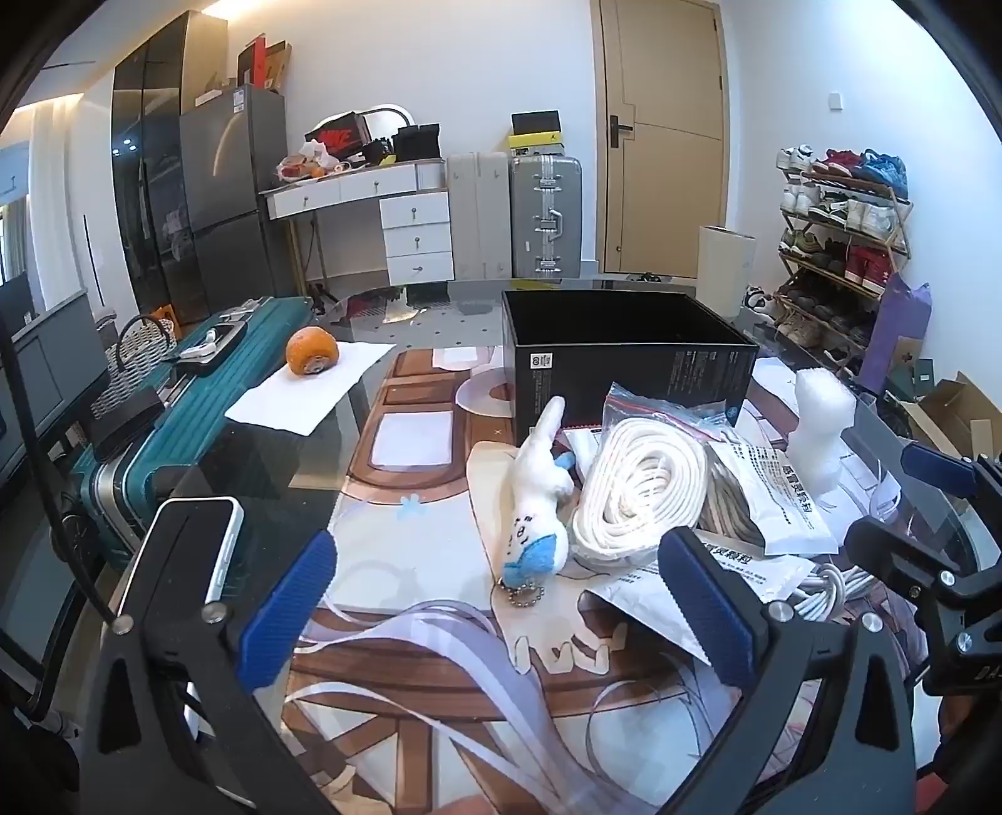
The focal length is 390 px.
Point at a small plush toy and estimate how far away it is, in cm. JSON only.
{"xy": [537, 544], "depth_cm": 15.5}
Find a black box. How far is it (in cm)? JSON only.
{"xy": [662, 360], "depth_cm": 22.8}
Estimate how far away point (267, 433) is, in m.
0.28
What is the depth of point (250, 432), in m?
0.29
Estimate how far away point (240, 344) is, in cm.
49.8
